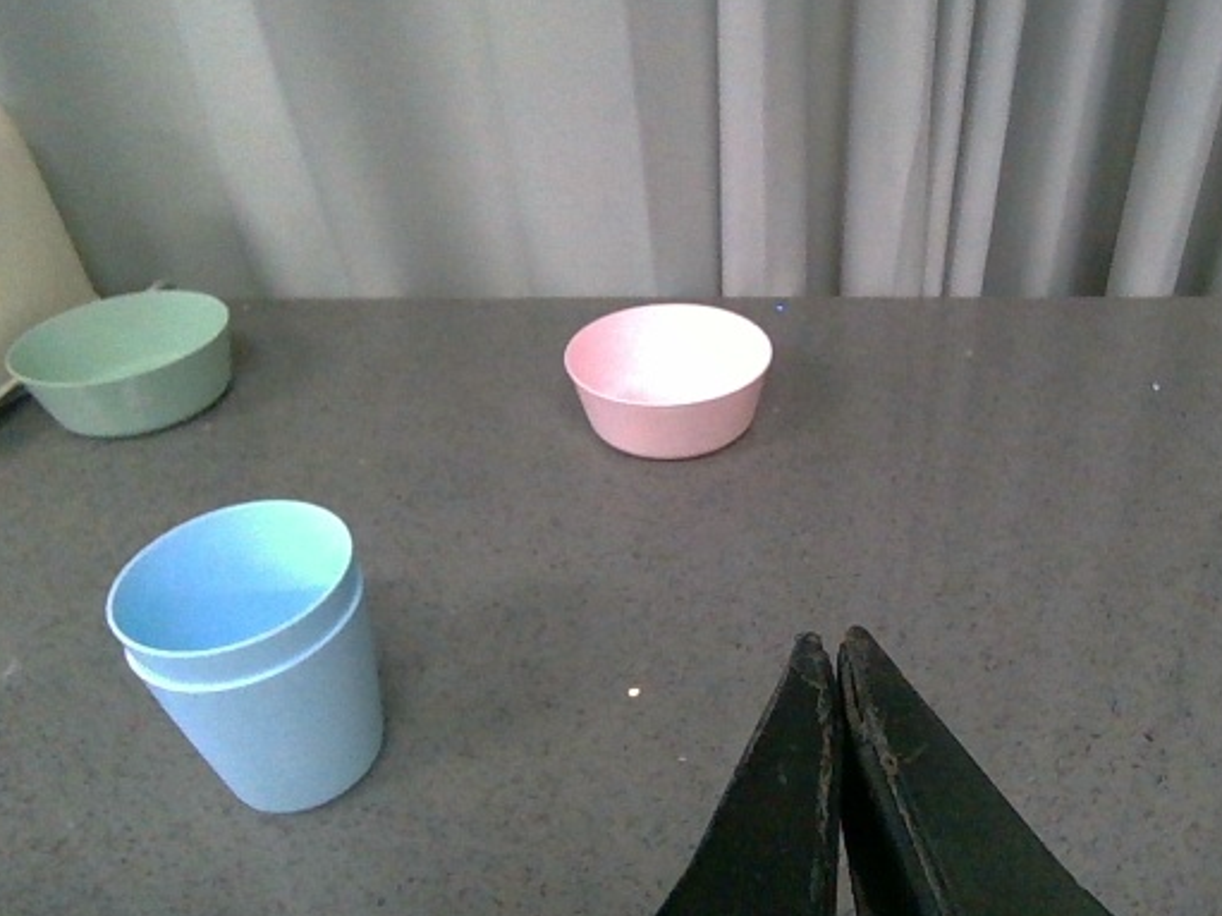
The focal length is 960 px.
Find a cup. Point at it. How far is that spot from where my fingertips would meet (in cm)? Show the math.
Where the fingertips would meet: pixel (828, 655), depth ≈ 10.0 cm
Cup: pixel (235, 615), depth ≈ 36.0 cm
Ahead = object depth − fingertip depth = 36.0 − 10.0 = 26.0 cm
Right of the fingertips ≈ -20.5 cm
Down from the fingertips ≈ 4.4 cm
Distance = √(ahead² + right² + down²) = √(26.0² + (-20.5)² + 4.4²) = 33.4 cm
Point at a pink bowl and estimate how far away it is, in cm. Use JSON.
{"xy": [666, 376], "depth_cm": 61.2}
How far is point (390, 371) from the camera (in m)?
0.632
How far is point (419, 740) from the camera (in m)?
0.380
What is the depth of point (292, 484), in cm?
52.6
